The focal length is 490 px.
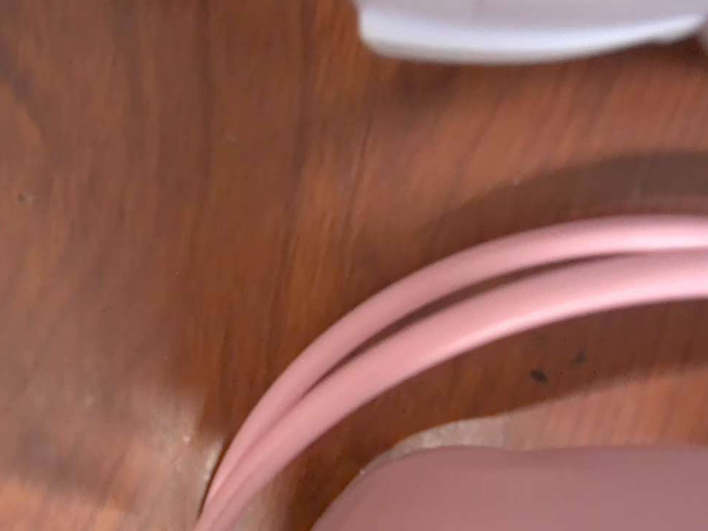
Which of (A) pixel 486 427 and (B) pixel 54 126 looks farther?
(A) pixel 486 427

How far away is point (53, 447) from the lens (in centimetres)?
9.3

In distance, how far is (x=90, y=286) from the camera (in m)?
0.09

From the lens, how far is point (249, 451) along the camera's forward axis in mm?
92

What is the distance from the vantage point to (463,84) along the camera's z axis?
0.10m

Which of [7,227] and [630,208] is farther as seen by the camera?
[630,208]

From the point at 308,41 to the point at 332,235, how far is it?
0.03 m

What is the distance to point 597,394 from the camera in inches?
4.54

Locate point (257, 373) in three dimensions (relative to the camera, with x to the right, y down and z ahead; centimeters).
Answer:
(-2.0, 2.1, 9.9)

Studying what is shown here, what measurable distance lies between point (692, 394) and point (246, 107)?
11.1cm

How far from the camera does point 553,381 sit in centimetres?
11.3

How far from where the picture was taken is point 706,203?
0.11 metres

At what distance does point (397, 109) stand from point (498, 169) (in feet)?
0.07

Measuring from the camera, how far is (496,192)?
10.0 centimetres

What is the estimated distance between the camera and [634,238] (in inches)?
3.92

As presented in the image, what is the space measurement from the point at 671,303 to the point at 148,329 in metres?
0.11

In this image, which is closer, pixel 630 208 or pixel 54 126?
pixel 54 126

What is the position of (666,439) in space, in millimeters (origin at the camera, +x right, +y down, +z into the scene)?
(70, 38, 122)

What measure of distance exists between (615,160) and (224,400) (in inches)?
3.36

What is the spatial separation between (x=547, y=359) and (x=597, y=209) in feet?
0.10

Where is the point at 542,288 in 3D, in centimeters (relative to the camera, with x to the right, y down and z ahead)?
(3.1, 0.4, 9.0)
